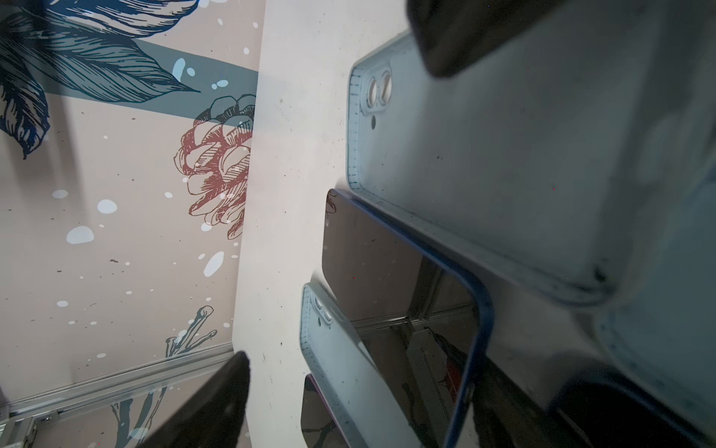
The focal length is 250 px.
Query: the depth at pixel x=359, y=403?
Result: about 18.6 cm
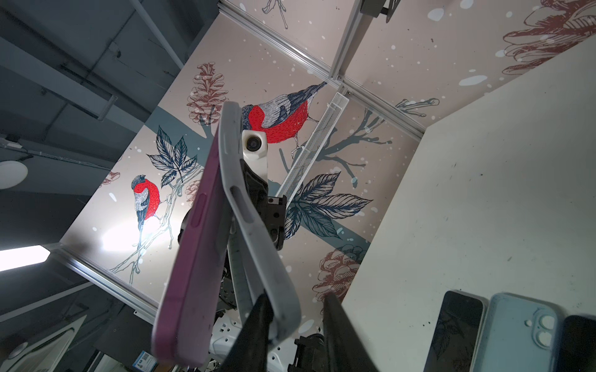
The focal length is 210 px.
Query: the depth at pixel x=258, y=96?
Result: about 83.5 cm
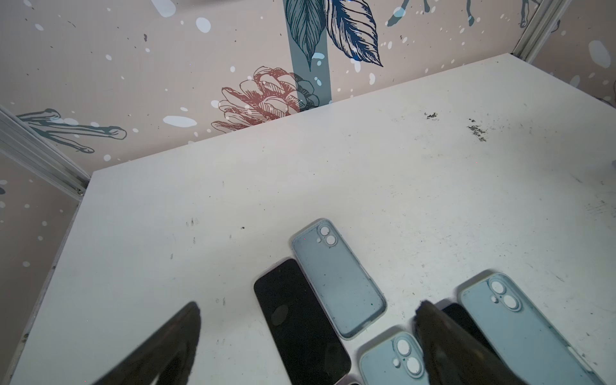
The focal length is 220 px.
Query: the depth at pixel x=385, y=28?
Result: about 49.0 cm
